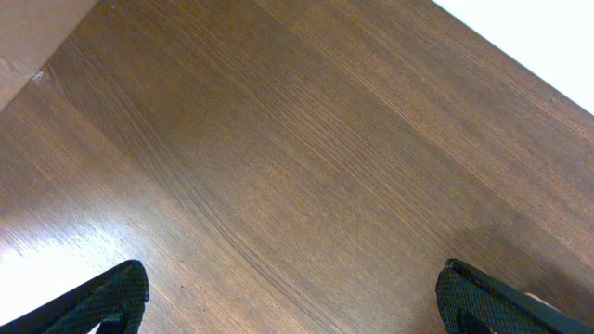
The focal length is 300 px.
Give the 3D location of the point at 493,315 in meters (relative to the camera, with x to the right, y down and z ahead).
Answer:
(0.045, 0.035, 0.070)

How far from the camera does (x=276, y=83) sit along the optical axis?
1.327ft

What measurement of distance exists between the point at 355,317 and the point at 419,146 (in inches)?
8.93

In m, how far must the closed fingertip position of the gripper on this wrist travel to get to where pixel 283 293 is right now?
0.308

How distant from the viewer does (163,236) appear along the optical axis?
1.301 ft

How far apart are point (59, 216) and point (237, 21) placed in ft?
1.197

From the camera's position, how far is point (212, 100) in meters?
0.410

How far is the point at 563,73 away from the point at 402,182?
241mm

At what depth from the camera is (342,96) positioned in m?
0.395

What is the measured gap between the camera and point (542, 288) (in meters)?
0.353

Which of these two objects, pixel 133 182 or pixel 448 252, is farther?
pixel 133 182

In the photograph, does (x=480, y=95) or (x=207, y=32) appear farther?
(x=207, y=32)

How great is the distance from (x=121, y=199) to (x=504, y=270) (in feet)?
1.631

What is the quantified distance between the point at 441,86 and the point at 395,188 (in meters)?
0.145

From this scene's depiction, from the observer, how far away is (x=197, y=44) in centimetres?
42.0

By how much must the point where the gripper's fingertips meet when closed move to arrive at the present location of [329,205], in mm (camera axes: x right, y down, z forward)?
(40, 13, 287)

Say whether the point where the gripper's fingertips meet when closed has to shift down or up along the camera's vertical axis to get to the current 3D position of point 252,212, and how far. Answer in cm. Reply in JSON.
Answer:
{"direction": "down", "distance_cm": 2.4}

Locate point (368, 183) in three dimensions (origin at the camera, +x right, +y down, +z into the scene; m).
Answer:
(0.087, 0.019, 0.381)

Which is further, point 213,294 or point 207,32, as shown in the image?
point 207,32

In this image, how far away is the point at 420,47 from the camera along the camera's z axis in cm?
39.2

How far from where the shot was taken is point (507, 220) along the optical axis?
0.363 metres

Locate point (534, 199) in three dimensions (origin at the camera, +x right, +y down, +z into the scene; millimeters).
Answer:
(285, 39, 363)

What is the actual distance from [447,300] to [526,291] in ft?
1.191

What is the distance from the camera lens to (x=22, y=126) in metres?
0.430

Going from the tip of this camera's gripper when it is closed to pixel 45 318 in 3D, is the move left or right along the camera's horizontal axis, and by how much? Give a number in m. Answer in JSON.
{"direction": "left", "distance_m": 0.050}
